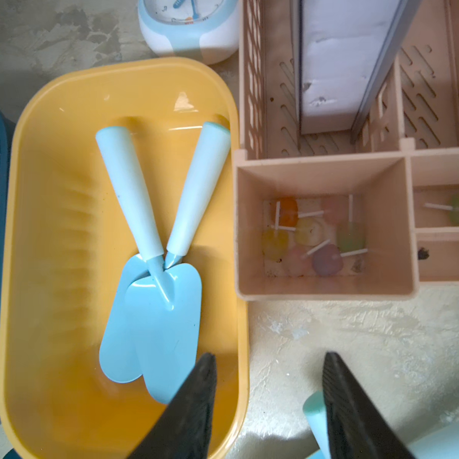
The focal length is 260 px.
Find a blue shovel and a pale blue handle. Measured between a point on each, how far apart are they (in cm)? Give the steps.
Blue shovel: at (152, 332), depth ~ 20.6 cm
Pale blue handle: at (113, 137), depth ~ 20.4 cm
Offset in the image plane ~ 14.7 cm
Depth offset = 20.6 - 20.4 = 0.2 cm
Total distance = sqrt(offset in the image plane**2 + depth offset**2) = sqrt(14.7**2 + 0.2**2) = 14.7 cm
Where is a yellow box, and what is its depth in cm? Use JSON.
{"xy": [67, 413], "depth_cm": 18.4}
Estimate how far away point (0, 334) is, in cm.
16.8
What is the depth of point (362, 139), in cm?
19.9
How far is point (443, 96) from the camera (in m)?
0.21
